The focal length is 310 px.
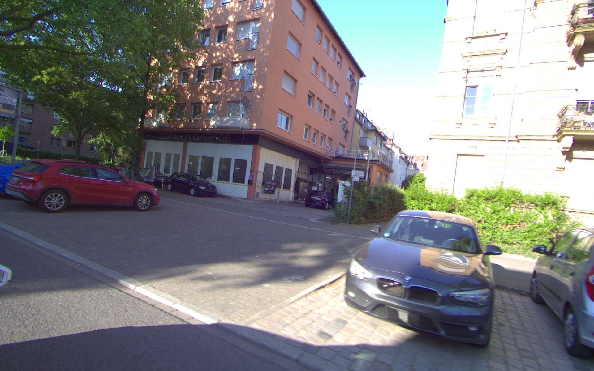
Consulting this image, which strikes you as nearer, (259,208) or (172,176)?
(259,208)

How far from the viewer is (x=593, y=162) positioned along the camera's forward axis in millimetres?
12221

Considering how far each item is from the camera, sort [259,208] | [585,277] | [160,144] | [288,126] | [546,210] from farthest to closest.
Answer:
[160,144]
[288,126]
[259,208]
[546,210]
[585,277]

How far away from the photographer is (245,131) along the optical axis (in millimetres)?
20307

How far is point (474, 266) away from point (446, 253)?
1.45 ft

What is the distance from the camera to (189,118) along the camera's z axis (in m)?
22.9

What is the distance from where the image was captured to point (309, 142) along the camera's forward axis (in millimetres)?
27578

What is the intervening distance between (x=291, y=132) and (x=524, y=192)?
1610 cm

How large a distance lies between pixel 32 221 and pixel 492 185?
662 inches

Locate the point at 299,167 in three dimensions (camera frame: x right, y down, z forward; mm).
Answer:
(98, -2607, 31425)

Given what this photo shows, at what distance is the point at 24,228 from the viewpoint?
271 inches

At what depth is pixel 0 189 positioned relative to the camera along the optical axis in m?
9.74

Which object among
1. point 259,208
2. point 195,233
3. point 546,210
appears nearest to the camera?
point 195,233

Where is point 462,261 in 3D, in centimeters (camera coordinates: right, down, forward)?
(208, 83, 387)

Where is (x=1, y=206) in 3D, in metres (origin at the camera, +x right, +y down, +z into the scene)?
(-8.70, 0.37, 8.94)

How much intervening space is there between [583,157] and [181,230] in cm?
1538

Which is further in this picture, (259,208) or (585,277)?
(259,208)

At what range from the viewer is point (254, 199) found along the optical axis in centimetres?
2094

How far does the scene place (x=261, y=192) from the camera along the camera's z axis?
73.2 feet

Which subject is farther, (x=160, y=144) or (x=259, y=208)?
(x=160, y=144)

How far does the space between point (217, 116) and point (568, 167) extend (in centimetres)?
2047

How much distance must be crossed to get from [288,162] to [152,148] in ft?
40.0

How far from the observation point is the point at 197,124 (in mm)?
23909
